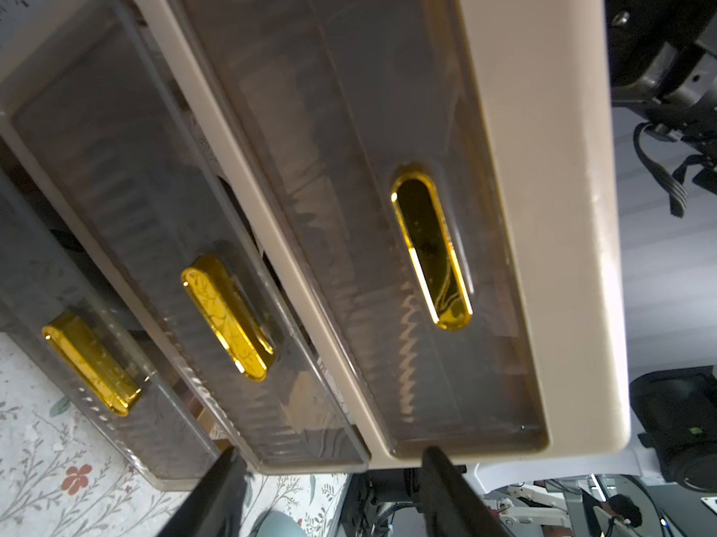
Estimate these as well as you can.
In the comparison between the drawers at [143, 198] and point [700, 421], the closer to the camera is the drawers at [143, 198].
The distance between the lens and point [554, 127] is 8.2 cm.
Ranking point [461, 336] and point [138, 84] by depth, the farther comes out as point [461, 336].
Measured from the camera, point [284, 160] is 9.6 cm away.
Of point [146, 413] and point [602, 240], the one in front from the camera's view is point [602, 240].
